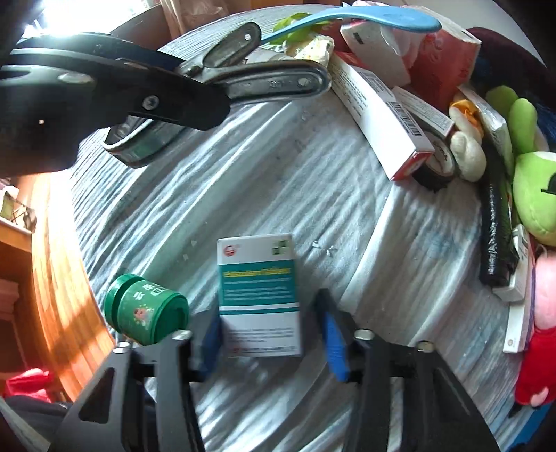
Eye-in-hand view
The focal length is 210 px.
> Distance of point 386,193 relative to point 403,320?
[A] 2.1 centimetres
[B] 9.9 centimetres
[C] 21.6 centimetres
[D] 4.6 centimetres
[B] 9.9 centimetres
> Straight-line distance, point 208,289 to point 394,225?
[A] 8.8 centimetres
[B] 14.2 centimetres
[B] 14.2 centimetres
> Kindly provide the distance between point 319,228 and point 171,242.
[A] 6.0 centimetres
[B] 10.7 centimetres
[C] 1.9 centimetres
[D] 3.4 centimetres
[B] 10.7 centimetres
